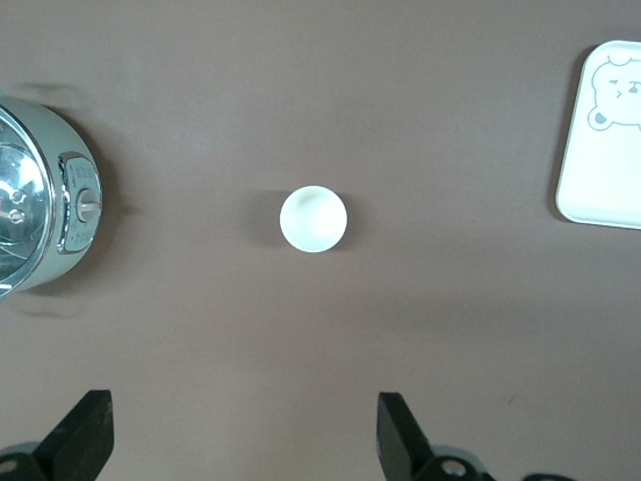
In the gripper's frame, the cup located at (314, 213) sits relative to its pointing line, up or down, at 2.7 inches up.
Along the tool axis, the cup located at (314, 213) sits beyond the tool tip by 14.9 inches.
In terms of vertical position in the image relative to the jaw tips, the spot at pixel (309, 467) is further down.
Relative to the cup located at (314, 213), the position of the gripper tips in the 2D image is lower.
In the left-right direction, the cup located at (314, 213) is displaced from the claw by 2.3 inches to the right.
